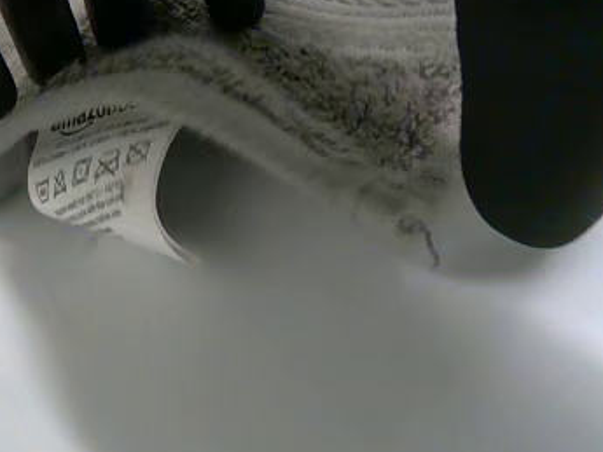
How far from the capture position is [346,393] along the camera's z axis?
0.17 meters

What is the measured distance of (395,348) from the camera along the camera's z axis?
173mm

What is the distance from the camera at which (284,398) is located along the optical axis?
0.17 m

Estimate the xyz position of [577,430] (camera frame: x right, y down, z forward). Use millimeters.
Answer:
(58, 43, 157)

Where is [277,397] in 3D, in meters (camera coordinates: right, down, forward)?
(-0.006, 0.042, 0.171)

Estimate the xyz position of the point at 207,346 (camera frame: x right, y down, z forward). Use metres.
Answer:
(-0.025, 0.032, 0.181)

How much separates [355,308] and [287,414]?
3.2 cm

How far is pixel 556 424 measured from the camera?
0.518ft

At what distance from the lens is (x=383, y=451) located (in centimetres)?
16.1

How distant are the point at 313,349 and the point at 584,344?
6.2 centimetres

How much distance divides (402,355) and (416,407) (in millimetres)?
13

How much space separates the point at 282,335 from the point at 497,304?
0.05 metres

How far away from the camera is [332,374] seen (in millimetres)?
172

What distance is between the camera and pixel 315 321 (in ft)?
0.59

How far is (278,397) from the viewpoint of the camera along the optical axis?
6.73 inches

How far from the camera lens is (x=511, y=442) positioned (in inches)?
6.20
